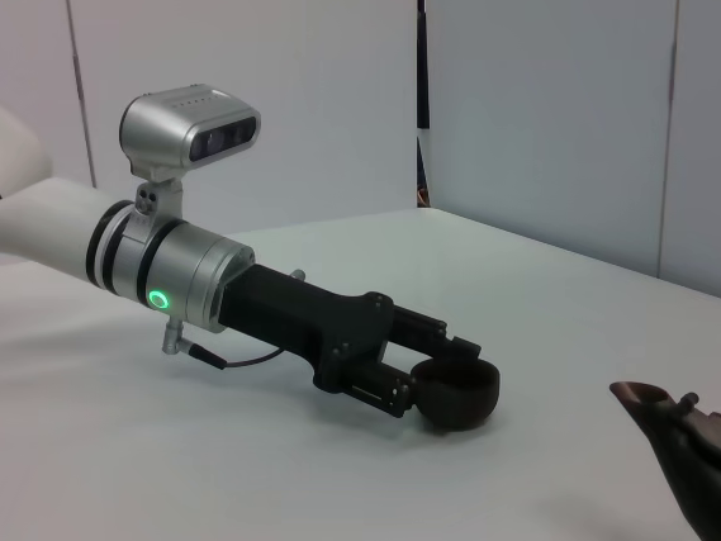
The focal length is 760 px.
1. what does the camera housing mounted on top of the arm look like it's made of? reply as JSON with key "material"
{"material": "metal"}
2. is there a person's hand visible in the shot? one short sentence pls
No, there's no hand in view.
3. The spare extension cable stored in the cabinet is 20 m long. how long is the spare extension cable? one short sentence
The spare extension cable is 20 m long.
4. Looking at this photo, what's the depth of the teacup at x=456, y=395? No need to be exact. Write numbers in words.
Forty-three centimetres
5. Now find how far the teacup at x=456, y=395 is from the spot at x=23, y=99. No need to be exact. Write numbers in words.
Fifty-eight centimetres
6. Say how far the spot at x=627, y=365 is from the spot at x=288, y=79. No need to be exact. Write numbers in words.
Fifty-three centimetres
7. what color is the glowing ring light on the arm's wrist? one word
Green
